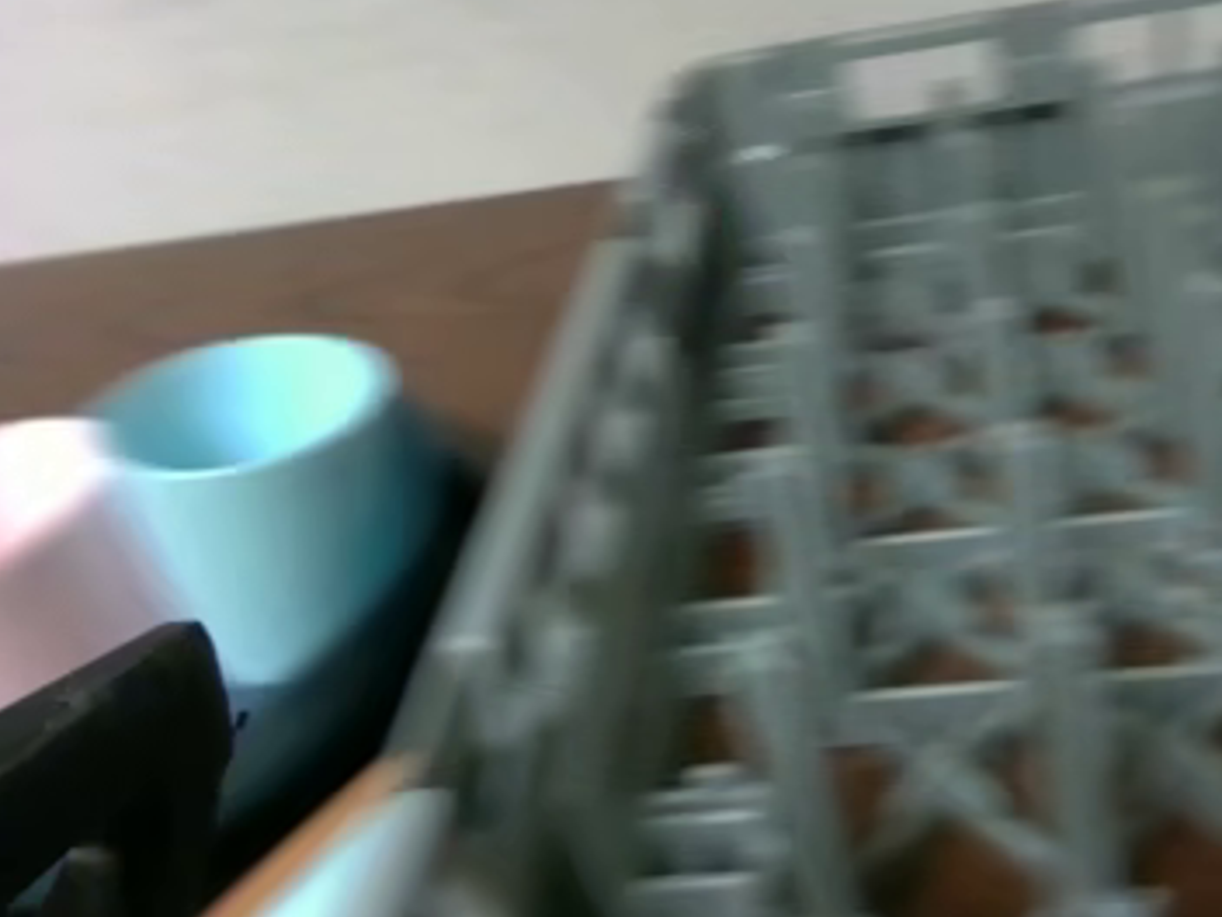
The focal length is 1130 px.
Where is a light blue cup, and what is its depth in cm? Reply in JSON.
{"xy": [241, 425], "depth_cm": 33.3}
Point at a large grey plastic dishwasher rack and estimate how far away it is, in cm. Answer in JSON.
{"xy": [1175, 321], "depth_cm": 38.4}
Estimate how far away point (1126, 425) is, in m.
0.349
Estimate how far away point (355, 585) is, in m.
0.314
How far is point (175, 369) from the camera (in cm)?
32.9
